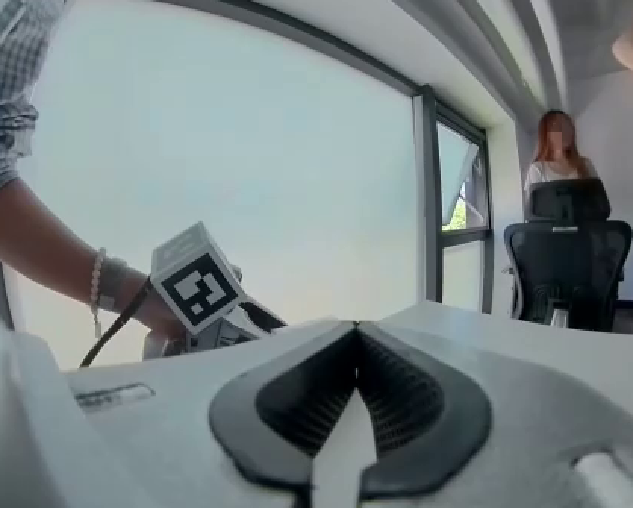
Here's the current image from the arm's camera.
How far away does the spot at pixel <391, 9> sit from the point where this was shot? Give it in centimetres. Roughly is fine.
Approximately 49cm
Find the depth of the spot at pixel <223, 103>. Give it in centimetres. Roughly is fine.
Approximately 63cm
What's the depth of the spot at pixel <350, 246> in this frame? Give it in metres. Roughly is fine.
Approximately 0.95m
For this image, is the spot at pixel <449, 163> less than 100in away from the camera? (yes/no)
Yes
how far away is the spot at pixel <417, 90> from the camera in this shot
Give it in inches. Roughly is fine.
Approximately 38in
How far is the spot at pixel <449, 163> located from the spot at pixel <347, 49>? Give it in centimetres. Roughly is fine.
Approximately 115cm
